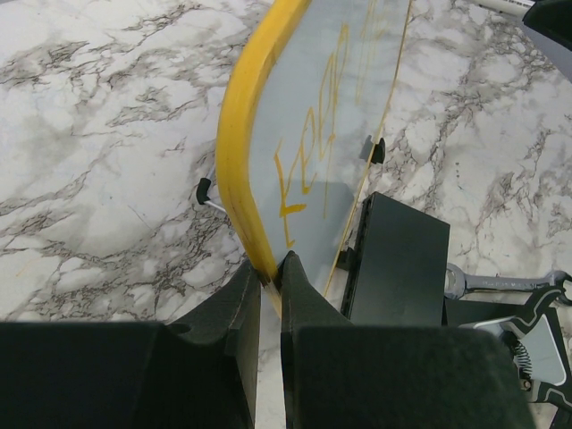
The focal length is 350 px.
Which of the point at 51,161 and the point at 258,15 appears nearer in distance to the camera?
the point at 51,161

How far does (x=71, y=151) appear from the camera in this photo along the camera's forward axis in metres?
0.31

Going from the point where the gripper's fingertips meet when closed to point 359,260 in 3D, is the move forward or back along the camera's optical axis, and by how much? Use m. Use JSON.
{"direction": "forward", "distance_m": 0.197}

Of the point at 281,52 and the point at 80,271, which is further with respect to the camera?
the point at 80,271

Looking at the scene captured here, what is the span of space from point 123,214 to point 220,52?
8.74 inches

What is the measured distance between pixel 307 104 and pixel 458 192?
39.5cm

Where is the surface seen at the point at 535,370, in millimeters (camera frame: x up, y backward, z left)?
(-145, -330, -236)

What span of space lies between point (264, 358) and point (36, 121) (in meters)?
0.32

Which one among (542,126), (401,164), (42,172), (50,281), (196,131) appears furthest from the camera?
(542,126)

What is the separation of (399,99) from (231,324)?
1.533ft

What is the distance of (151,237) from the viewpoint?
31.2 centimetres

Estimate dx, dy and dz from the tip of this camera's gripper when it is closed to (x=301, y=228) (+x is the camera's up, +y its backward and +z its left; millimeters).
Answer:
(15, -10, -12)

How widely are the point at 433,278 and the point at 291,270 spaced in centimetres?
28.5

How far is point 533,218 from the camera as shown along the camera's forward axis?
0.48m

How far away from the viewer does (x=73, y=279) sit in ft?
0.93

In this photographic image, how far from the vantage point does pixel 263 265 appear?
119mm

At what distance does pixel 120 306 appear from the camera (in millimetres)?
286

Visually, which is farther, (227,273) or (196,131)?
(196,131)

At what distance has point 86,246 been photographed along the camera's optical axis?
11.52 inches

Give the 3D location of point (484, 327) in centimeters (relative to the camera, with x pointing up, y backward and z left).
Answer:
(-10.5, -33.7, -19.0)

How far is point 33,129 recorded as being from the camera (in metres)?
0.31

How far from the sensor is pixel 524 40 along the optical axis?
0.63 metres

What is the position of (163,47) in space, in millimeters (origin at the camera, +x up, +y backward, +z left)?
(188, -382, 138)

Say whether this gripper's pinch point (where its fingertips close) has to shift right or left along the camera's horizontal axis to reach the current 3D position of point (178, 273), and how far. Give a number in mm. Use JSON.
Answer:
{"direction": "left", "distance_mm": 91}

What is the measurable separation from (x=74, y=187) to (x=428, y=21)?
1.843ft

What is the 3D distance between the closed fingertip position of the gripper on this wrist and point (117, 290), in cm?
20.0

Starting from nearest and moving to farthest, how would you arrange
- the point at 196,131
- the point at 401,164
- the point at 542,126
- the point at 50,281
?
the point at 50,281 → the point at 196,131 → the point at 401,164 → the point at 542,126
